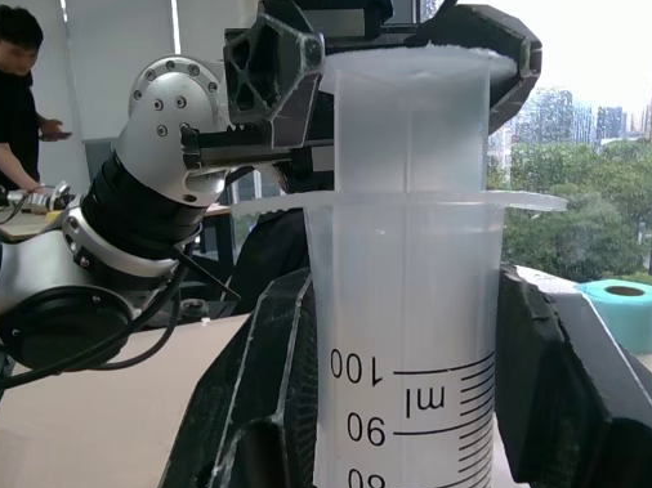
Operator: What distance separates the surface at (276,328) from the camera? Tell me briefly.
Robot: Estimated at 2.9 inches.
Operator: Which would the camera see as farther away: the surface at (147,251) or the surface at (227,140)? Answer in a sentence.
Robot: I'd go with the surface at (147,251).
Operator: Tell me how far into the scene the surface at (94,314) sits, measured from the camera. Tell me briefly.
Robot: 10.6 inches from the camera.
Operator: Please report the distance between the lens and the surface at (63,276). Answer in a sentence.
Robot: It's about 10.4 inches away.
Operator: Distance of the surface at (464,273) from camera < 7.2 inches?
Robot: Yep.
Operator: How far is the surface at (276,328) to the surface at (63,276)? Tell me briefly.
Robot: Best guess: 9.0 inches.
